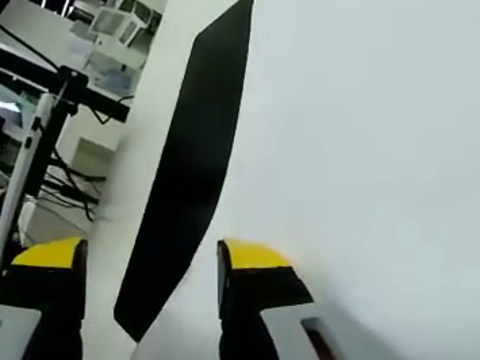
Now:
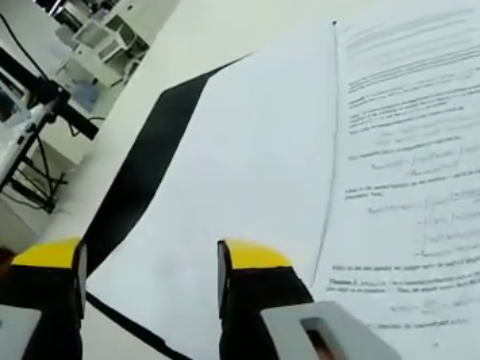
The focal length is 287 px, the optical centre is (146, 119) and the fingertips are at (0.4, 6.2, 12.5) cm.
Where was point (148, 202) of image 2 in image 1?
[221, 184]
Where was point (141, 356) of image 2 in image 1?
out of view
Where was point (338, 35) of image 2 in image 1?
out of view
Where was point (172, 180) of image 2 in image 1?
[244, 146]
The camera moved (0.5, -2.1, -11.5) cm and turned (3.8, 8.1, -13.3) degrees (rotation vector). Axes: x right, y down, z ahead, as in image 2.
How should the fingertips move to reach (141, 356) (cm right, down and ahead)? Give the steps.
Same point in image 1: out of view, so can't triangulate
Estimated depth: about 15.8 cm
Right of the camera: about -0.4 cm
Down from the camera: about 17.5 cm
From the fingertips = (right, down, depth) - fingertips = (-0.4, 17.5, 15.8) - (0.4, 6.2, 12.5) = (-0.8, 11.3, 3.3) cm
Is that point where the fingertips would close? no
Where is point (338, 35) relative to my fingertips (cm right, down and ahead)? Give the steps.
Same point in image 1: out of view, so can't triangulate
Estimated depth: about 21.3 cm
Right of the camera: about 17.8 cm
Down from the camera: about -7.8 cm
From the fingertips = (right, down, depth) - fingertips = (17.8, -7.8, 21.3) - (0.4, 6.2, 12.5) = (17.4, -14.0, 8.8) cm
Is that point where the fingertips would close? no
